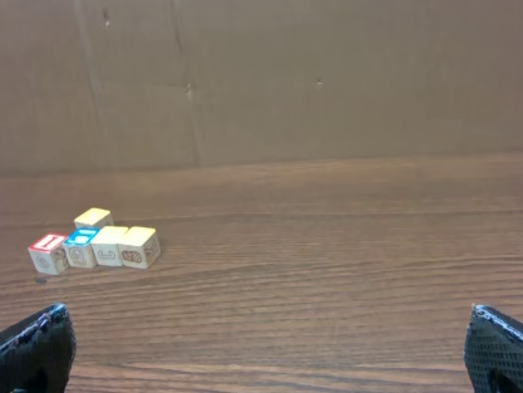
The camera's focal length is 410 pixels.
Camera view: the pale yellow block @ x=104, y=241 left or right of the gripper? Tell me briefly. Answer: The pale yellow block @ x=104, y=241? left.
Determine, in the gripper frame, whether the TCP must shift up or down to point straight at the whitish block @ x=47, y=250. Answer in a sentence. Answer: In the gripper frame, the vertical direction toward the whitish block @ x=47, y=250 is down.
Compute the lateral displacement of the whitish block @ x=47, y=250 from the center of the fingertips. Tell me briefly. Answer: Approximately 0.227m to the left.
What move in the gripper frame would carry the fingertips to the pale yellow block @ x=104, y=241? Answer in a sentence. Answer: Shift 0.170m to the left, 0.163m down and 0.281m forward.
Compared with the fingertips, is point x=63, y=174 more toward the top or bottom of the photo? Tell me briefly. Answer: Point x=63, y=174 is nearer the top of the photo than the fingertips.
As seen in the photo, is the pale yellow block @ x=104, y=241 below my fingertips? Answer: No.
